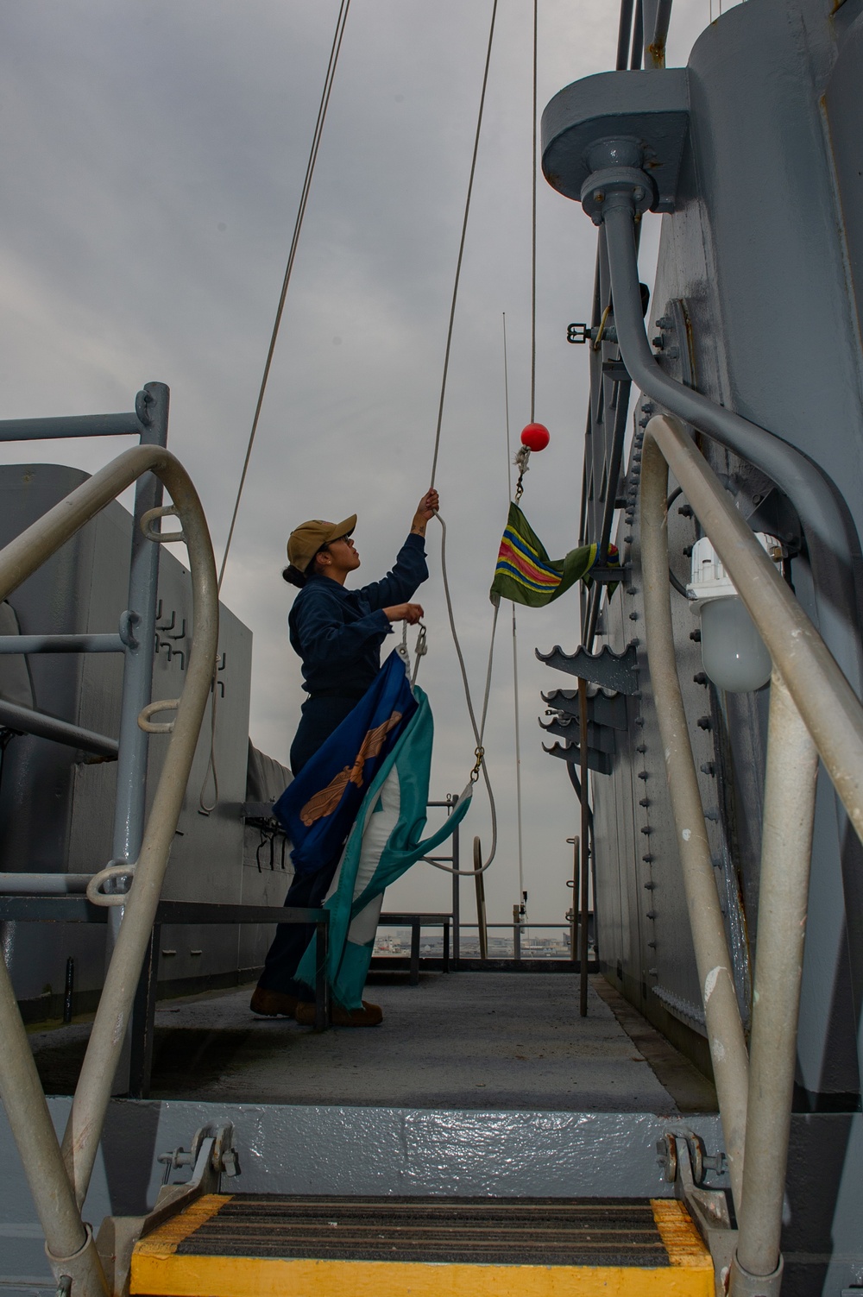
Input: What's the depth of the gray pipe located at (693, 821) in this frame?
Output: 1.83 m
Input: Tell me the distance between the camera and the gray steel post located at (136, 673).
Output: 2.34 m
Input: Which has more distance from the camera: pixel (727, 188) or the woman sailor located at (332, 696)?
Output: the woman sailor located at (332, 696)
Input: Which of these is closer to the viewer: pixel (356, 821) or pixel (726, 235)?
Output: pixel (726, 235)
Input: What depth would a depth sensor at the camera report for pixel (803, 390)?
Output: 2.39 m
Input: I need the actual distance from the gray pipe located at (693, 821) to the woman sailor located at (332, 696), not the on-screen one.
Output: 2.30 m
